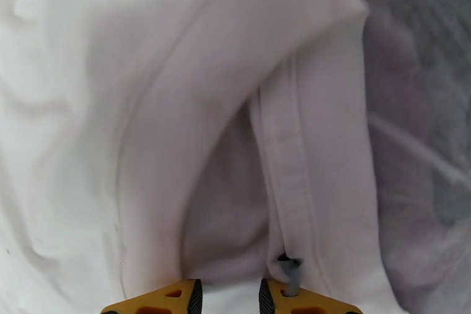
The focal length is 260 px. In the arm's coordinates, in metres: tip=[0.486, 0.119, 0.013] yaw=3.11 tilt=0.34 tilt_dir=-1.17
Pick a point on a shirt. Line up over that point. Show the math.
Shirt: at (161, 124)
Spot straight below the gripper: (237, 287)
Gap right in the picture ≈ -0.024 m
Gap up in the picture ≈ 0.061 m
Picture right, in the arm's axes = (cos(yaw), sin(yaw)) = (cos(3.11), sin(3.11)) = (-1.000, 0.032)
Picture up, in the arm's axes = (-sin(yaw), cos(yaw)) = (-0.032, -1.000)
Move = gap right · picture right + gap up · picture up = -0.024 · (-1.000, 0.032) + 0.061 · (-0.032, -1.000) = (0.022, -0.062) m
New position = tip + move = (0.486, 0.119) + (0.022, -0.062) = (0.508, 0.057) m
Length of the move = √(0.022² + (-0.062)²) = 0.066 m
Lined up before the move (within 0.02 m)? 0.066 ≥ 0.02, so no
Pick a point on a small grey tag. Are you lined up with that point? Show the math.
Small grey tag: at (291, 269)
Spot straight below the gripper: (237, 287)
Gap right in the picture ≈ 0.020 m
Gap up in the picture ≈ 0.012 m
Picture right, in the arm's axes = (cos(yaw), sin(yaw)) = (cos(3.11), sin(3.11)) = (-1.000, 0.032)
Picture up, in the arm's axes = (-sin(yaw), cos(yaw)) = (-0.032, -1.000)
Move = gap right · picture right + gap up · picture up = 0.020 · (-1.000, 0.032) + 0.012 · (-0.032, -1.000) = (-0.020, -0.011) m
New position = tip + move = (0.486, 0.119) + (-0.020, -0.011) = (0.466, 0.108) m
Length of the move = √((-0.020)² + (-0.011)²) = 0.023 m
Lined up (within 0.02 m)? 0.023 ≥ 0.02, so no
